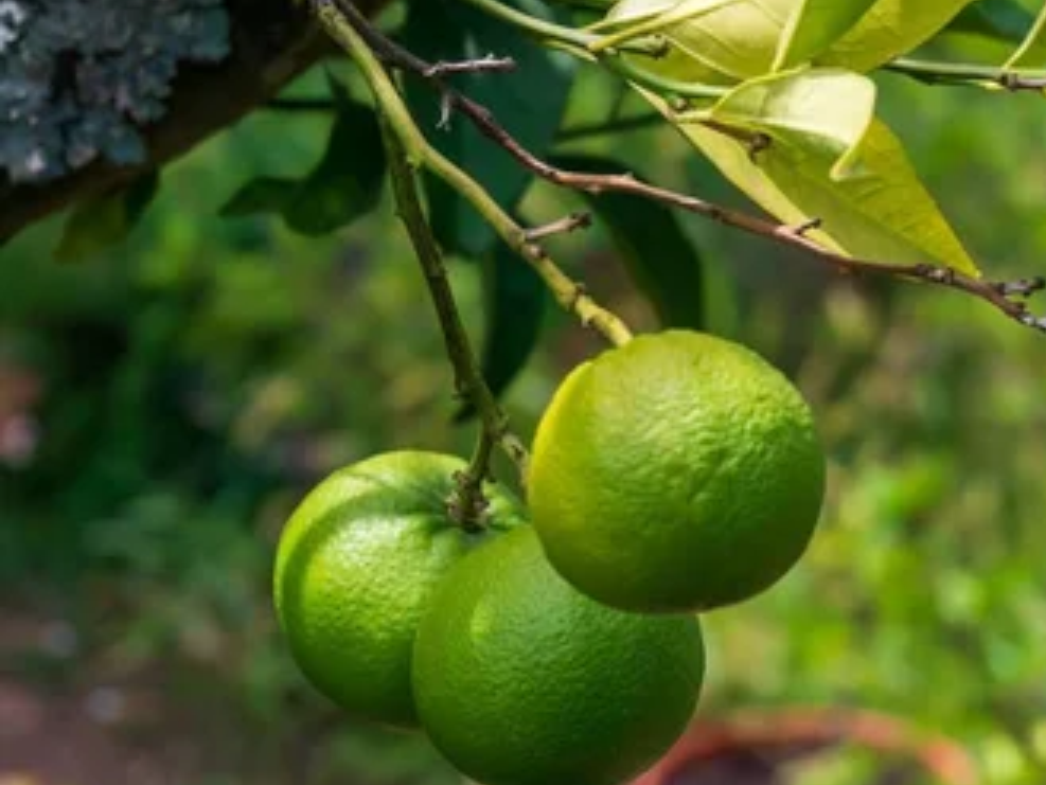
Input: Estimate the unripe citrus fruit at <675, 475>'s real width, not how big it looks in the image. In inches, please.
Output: around 2.5 in
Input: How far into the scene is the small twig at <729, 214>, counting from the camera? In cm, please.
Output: around 86.5 cm
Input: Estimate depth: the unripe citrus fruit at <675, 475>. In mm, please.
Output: around 849 mm
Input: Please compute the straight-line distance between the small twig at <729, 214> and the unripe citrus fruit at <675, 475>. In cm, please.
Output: around 6.2 cm
